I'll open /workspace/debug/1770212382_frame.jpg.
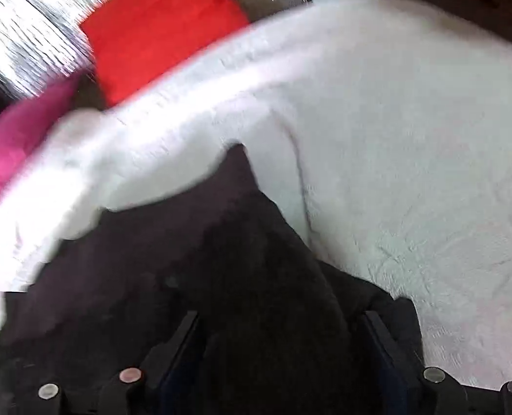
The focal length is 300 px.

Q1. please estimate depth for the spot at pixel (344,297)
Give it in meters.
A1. 0.130 m

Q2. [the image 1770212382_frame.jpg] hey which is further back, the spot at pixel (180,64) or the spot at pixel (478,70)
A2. the spot at pixel (180,64)

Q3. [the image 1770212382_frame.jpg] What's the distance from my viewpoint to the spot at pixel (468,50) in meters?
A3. 0.248 m

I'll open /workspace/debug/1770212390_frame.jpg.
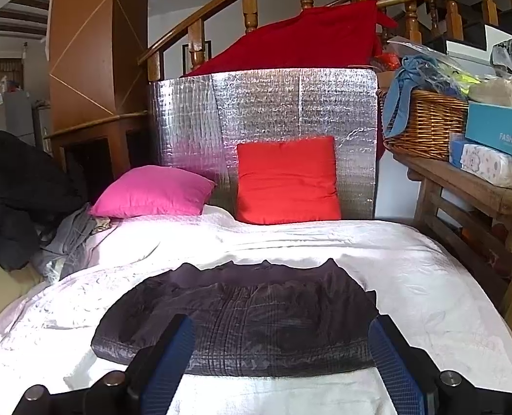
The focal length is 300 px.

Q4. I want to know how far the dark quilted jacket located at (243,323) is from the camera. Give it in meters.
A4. 0.464 m

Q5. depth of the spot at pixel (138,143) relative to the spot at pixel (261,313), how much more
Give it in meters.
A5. 0.804 m

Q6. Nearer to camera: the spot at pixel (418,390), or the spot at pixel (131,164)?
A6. the spot at pixel (418,390)

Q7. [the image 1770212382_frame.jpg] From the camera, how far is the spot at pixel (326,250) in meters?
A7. 0.185 m

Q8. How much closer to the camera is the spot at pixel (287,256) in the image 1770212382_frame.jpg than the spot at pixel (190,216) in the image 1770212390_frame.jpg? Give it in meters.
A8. 0.831 m

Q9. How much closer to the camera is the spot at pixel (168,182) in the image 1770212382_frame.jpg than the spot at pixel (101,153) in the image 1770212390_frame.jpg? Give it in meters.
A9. 0.858 m

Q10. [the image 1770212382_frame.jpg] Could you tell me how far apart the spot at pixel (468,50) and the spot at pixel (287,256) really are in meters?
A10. 0.322 m

